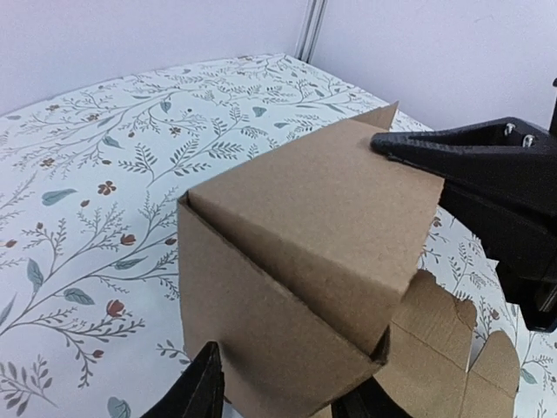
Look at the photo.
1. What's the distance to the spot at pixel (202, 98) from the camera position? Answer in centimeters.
Depth: 36.6 centimeters.
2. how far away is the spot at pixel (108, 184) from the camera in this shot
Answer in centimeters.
22.2 centimeters.
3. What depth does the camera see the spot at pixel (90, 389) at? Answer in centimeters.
Close to 11.4 centimeters.
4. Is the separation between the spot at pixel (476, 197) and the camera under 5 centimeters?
no
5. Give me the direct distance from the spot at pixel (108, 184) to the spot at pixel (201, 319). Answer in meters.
Close to 0.180 meters.
